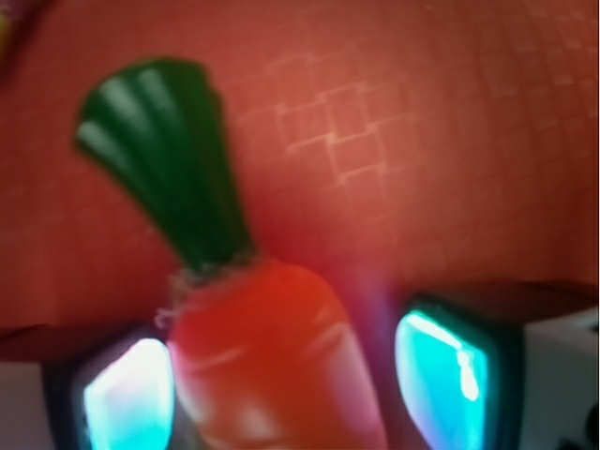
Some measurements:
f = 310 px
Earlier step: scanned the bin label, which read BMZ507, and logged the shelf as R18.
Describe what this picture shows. A blurry close-up shows an orange-red carrot with a dark green top, probably a toy, on a reddish textured surface, with a gripper finger with a glowing turquoise pad on each side.
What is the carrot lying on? The carrot is on a reddish surface with a woven or brick-like pattern.
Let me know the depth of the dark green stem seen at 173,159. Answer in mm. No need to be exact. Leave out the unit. 64
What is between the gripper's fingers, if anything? A toy-like carrot
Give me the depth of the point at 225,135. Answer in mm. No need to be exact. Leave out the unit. 66
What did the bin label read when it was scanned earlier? The bin label read BMZ507.
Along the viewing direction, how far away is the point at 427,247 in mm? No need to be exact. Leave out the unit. 68
